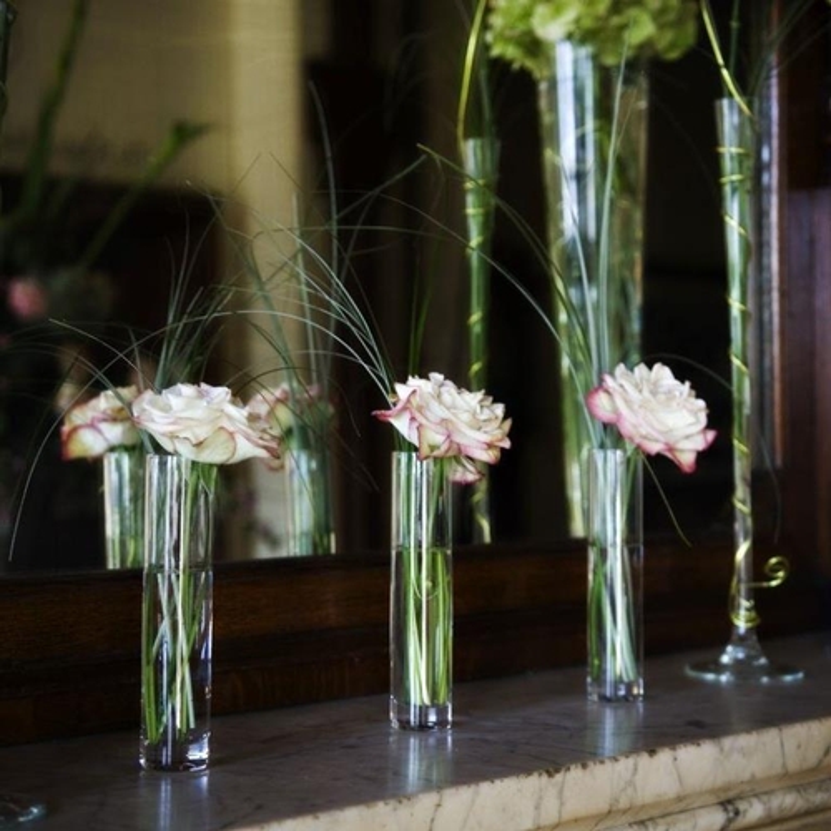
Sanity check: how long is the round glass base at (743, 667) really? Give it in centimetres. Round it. That's around 8 cm.
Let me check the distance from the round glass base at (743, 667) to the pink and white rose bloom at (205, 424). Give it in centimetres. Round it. It's about 52 cm.
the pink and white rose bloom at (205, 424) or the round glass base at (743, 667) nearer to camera the pink and white rose bloom
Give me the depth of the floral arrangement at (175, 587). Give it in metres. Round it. It's 1.35 m away.
